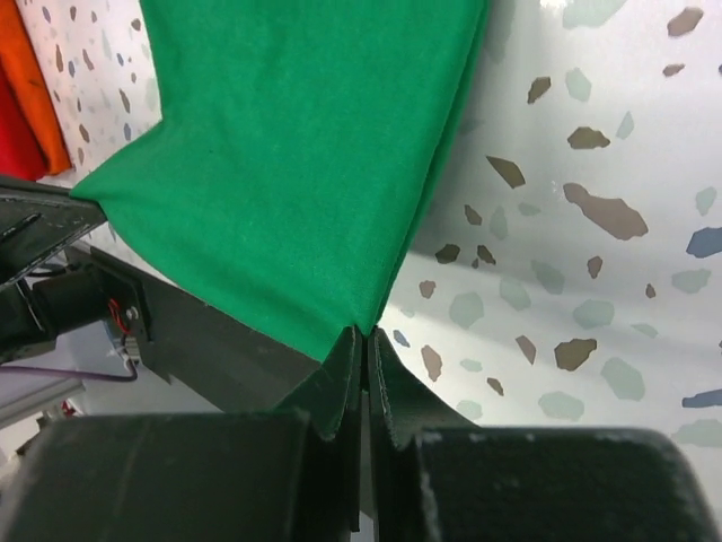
How far from the camera would you say the point at column 635, row 384 is? Measure in inches. Answer: 6.7 inches
The point at column 285, row 157: how much farther than the point at column 628, row 372? Measure in inches. Answer: 1.6 inches
Tell me the distance from the camera to the point at column 680, row 435. Measure in inches. Answer: 6.5 inches
